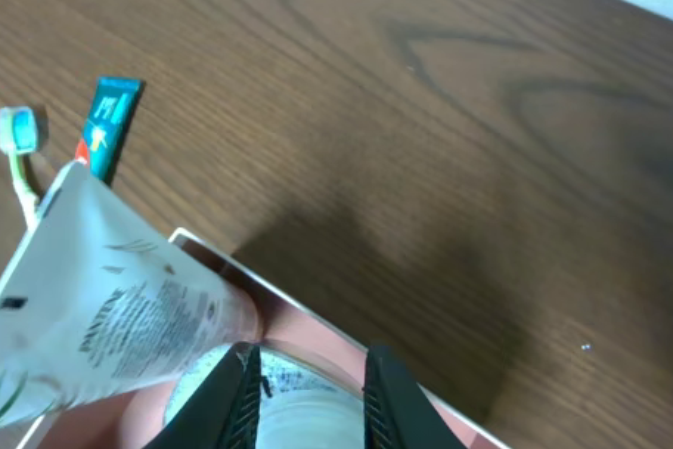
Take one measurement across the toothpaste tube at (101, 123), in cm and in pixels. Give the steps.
Physical size ≈ 2.7 cm
Edges: (88, 119), (123, 131)
Size in the image = sqrt((123 - 88)^2 + (131 - 119)^2) = 37 px
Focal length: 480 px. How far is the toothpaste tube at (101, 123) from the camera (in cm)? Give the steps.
Depth = focal length * physical size / size in the image = 480 * 2.7 / 37 = 35.0 cm
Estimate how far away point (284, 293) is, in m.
0.313
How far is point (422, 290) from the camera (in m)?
0.305
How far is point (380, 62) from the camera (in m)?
0.350
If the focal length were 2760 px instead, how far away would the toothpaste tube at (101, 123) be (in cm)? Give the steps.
Depth = focal length * physical size / size in the image = 2760 * 2.7 / 37 = 201.4 cm
